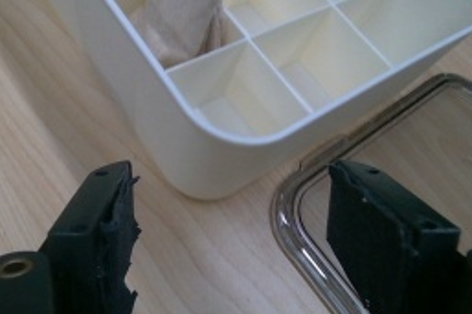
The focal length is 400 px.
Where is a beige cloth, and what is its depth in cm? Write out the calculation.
Position in the image: (177, 21)
Edge pixels: (146, 4), (221, 4)
Span in pixels = 221 − 146 = 75 px
Physical span ≈ 3.7 cm
Depth = focal length × physical span ÷ span in pixels = 400 × 3.7 ÷ 75 = 19.7 cm
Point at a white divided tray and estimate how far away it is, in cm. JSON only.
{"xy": [351, 10], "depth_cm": 24.4}
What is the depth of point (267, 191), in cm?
22.1
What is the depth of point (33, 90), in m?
0.22
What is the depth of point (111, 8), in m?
0.16
